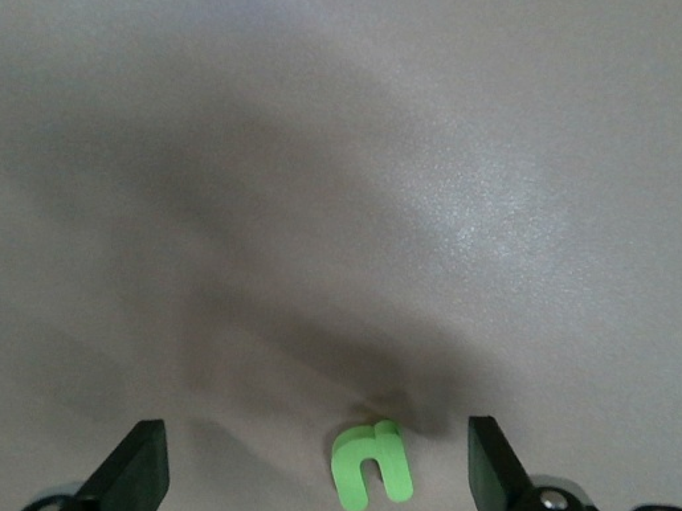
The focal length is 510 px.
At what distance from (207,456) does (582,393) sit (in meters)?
0.121

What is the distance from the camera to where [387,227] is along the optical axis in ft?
0.499

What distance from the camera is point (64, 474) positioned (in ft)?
0.540

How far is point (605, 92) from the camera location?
0.478 feet

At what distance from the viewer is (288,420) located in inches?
6.40

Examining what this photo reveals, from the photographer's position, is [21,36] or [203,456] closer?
[21,36]

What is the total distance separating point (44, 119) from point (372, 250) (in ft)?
0.332

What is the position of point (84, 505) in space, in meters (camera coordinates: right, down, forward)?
(-0.056, 0.054, 0.113)

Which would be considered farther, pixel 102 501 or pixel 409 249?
pixel 409 249

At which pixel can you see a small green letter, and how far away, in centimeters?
[347,466], 15.8 centimeters

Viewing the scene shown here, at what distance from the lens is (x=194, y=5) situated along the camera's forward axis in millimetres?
140

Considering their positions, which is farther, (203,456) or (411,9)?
(203,456)

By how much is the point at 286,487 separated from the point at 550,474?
86mm

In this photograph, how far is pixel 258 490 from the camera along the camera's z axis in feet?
0.547

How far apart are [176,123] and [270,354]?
7.4cm

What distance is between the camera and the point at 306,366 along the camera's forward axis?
0.159 m

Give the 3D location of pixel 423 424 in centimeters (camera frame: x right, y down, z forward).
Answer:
(2.6, 5.4, 16.3)

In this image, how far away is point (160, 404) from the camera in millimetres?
161
